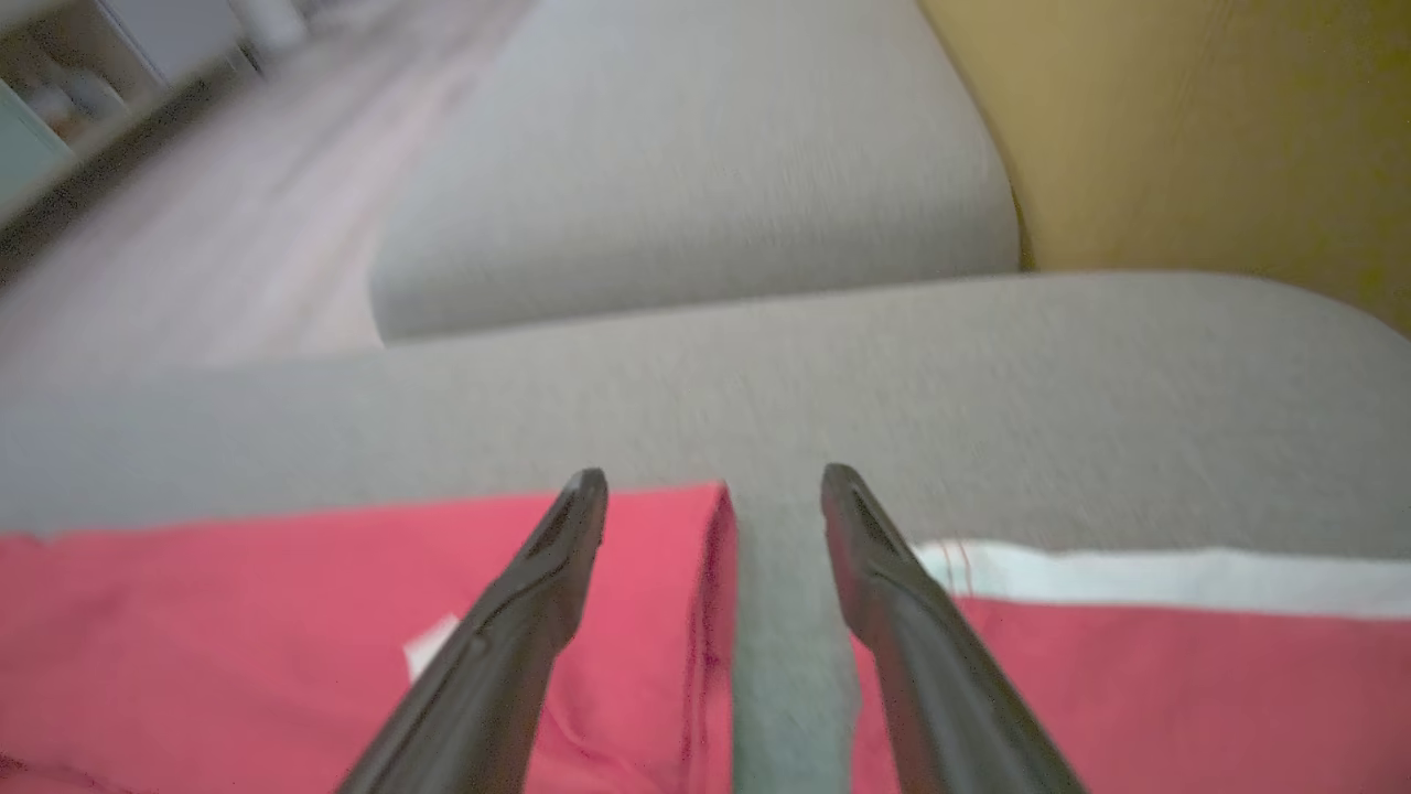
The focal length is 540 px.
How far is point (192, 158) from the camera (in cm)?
172.0
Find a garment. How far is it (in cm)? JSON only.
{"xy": [207, 635], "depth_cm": 20.1}
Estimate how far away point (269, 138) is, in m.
1.679
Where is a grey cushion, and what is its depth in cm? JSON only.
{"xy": [722, 150], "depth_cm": 42.3}
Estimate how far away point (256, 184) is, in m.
1.471
